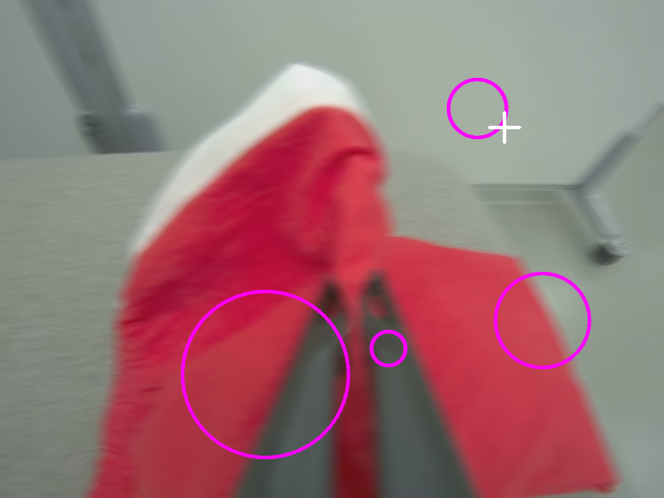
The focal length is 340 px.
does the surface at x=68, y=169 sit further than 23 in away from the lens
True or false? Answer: false
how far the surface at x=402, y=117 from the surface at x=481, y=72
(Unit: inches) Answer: Between the surface at x=402, y=117 and the surface at x=481, y=72, the distance is 5.9 in.
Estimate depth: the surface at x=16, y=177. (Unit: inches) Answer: The surface at x=16, y=177 lies at roughly 10.7 in from the camera.
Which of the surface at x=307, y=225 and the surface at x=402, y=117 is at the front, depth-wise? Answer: Of the surface at x=307, y=225 and the surface at x=402, y=117, the camera is closer to the surface at x=307, y=225.
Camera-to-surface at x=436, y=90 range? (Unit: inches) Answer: The camera sees the surface at x=436, y=90 at a depth of 23.3 in.
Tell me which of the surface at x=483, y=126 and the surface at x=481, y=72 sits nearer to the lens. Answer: Between the surface at x=483, y=126 and the surface at x=481, y=72, the one closer to the camera is the surface at x=481, y=72.
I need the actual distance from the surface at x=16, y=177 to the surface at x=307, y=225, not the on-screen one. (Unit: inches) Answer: The surface at x=16, y=177 and the surface at x=307, y=225 are 11.2 in apart.
